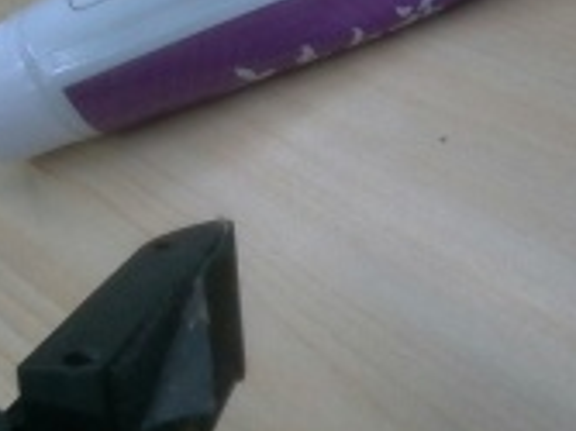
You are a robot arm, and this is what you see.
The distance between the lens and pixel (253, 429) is 5.5 inches.
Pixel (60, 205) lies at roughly 7.1 inches from the camera.
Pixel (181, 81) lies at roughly 6.5 inches from the camera.
